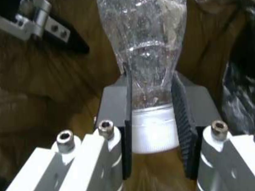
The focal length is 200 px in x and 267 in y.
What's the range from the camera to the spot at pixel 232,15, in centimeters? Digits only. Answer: 17.1
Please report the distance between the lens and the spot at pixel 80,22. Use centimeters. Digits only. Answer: 20.6
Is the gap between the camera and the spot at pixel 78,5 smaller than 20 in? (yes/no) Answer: Yes.
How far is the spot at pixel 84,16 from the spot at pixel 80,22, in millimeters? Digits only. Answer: 7
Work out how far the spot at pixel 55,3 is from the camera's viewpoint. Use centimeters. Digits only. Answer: 18.7
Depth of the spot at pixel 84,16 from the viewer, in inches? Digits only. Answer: 8.0
